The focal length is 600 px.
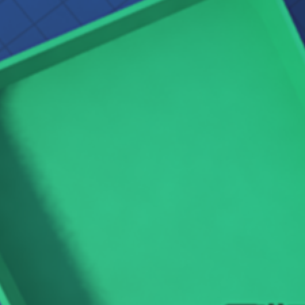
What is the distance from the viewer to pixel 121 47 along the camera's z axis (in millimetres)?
213

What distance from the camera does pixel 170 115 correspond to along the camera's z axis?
21.1 centimetres

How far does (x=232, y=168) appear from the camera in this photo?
8.26 inches

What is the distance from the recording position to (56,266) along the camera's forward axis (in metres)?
0.205

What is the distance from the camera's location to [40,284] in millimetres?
204
